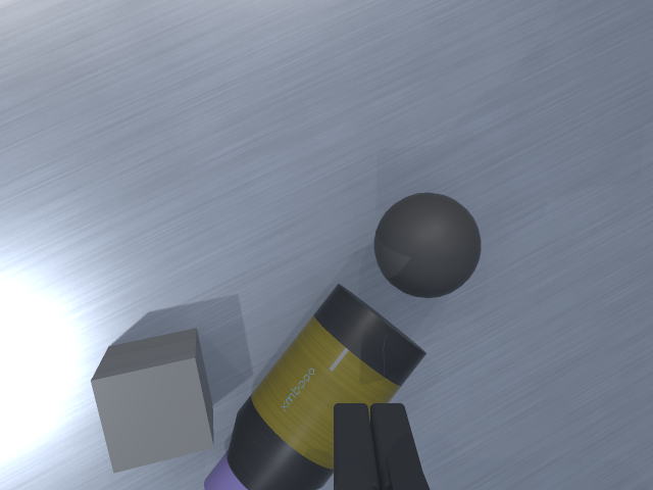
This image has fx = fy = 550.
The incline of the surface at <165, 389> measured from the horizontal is 0 deg.
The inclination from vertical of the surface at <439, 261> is 79 deg.
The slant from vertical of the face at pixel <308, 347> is 24 deg.
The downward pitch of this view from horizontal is 75 deg.
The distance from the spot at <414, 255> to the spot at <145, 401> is 102 mm.
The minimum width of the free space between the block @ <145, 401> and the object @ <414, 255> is 72 mm.
